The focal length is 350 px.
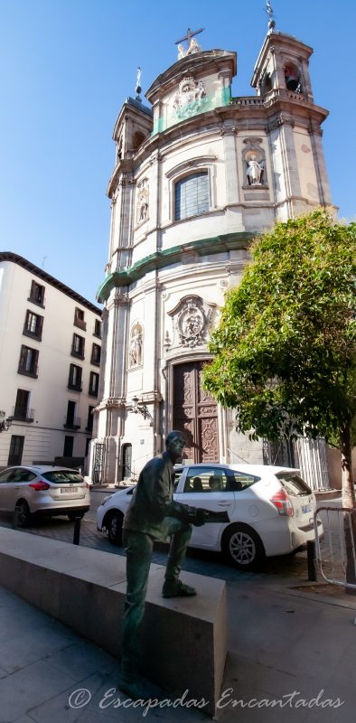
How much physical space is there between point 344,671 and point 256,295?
536 centimetres

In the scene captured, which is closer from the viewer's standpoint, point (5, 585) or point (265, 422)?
point (5, 585)

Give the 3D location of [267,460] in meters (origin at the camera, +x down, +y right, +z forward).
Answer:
(3.76, 3.39, 13.48)

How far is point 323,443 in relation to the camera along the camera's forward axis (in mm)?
13539

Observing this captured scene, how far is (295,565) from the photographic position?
5930 mm

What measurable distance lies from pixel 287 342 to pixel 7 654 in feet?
16.4

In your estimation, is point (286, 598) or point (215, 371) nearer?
point (286, 598)

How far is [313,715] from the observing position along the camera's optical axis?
237cm

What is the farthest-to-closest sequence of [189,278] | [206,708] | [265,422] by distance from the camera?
[189,278], [265,422], [206,708]

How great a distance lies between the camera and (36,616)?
12.2 feet

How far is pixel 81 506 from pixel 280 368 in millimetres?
6259

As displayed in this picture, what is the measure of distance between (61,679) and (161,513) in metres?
1.47

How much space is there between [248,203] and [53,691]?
1832cm

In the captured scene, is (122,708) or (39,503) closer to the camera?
(122,708)

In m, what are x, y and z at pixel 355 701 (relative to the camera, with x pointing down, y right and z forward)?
(2.38, 1.24, 2.48)

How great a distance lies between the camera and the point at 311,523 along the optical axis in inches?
231

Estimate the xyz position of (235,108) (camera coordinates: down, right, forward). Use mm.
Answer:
(-13072, 2970, 18344)

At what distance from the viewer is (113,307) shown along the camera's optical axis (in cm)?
2003

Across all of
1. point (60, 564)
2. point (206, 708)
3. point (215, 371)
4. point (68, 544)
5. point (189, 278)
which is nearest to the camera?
point (206, 708)

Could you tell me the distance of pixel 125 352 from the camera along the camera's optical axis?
19.0 meters

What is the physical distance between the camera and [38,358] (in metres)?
26.5

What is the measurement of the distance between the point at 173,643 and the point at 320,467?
1187 centimetres

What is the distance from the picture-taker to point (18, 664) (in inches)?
112
